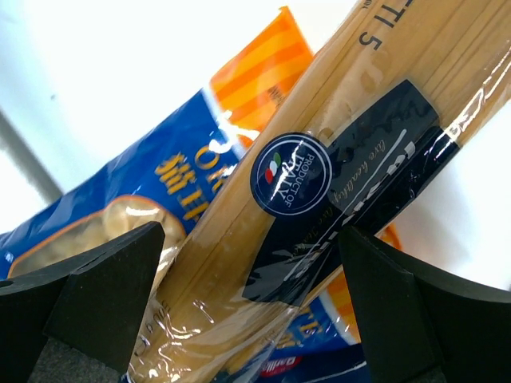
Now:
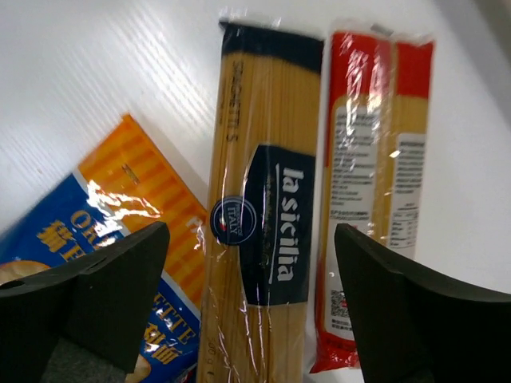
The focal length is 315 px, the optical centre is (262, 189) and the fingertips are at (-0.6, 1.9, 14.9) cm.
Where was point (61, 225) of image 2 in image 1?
[183, 161]
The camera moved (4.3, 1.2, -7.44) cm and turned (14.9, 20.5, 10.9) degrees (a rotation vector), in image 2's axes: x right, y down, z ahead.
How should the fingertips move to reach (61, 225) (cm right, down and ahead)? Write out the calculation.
Same point in image 1: (183, 161)
Lens distortion: small
Without the rotation = (183, 161) rotated by (-14.9, -20.5, -10.9) degrees = (46, 278)
Parallax in y = 278 - 225 = 53 px
Pixels from centre = 278 - 189 = 89 px
Depth = (focal length · move down - pixels from centre · move ahead) / parallax = (315 · 1.2 - 89 · (-7.44)) / 53 = (378 - (-662.16)) / 53 = 1040.16 / 53 = 19.6 cm
Right of the camera ≈ -12.7 cm
Down from the camera ≈ 2.3 cm
From the fingertips = (right, down, depth) - fingertips = (-12.7, 2.3, 19.6) - (-0.6, 1.9, 14.9) = (-12.1, 0.4, 4.7) cm
Between the fingers? no
